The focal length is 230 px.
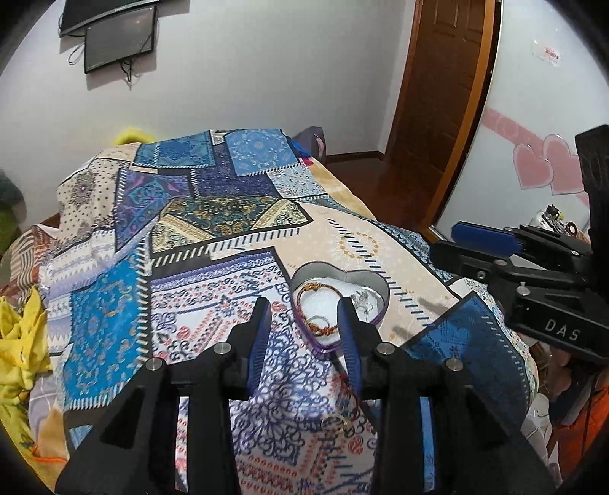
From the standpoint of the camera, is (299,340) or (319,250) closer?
(299,340)

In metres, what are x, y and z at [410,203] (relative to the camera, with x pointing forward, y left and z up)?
(1.618, -0.793, 0.313)

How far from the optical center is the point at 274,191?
58.0 centimetres

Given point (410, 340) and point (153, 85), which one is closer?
point (410, 340)

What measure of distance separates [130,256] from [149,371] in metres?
0.262

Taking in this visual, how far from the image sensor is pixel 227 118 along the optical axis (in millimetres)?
1202

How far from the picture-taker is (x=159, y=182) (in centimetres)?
45.8

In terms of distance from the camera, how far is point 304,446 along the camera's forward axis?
0.138 m

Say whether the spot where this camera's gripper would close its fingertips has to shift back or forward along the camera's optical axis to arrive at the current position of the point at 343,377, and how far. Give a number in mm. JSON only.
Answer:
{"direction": "forward", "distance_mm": 54}

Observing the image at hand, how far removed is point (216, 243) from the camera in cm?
29.2

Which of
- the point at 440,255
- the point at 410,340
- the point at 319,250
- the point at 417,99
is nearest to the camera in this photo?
the point at 440,255

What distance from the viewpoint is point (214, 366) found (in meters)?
0.068

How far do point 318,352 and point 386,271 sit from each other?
132 mm

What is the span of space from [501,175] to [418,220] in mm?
742

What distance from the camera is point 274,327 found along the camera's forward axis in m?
0.226

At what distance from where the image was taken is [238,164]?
0.625 m

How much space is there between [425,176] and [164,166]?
1836mm

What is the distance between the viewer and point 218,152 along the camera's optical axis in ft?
2.104

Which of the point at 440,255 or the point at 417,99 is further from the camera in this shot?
the point at 417,99

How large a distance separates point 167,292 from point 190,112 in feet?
4.082

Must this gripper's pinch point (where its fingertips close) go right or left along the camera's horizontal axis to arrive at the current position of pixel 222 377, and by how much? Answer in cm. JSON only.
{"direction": "left", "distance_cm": 2.7}

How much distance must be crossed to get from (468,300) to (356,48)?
1802 mm

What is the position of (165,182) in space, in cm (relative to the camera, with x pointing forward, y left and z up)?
(47.5, 33.4, 15.2)

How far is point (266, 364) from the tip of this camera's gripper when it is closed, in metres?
0.103

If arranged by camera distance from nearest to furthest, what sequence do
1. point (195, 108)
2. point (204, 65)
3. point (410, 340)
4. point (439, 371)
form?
1. point (439, 371)
2. point (410, 340)
3. point (204, 65)
4. point (195, 108)

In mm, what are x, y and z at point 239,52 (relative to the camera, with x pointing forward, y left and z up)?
(938, 364, 1080)

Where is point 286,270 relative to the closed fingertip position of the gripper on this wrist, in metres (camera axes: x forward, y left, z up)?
(0.150, 0.022, 0.004)
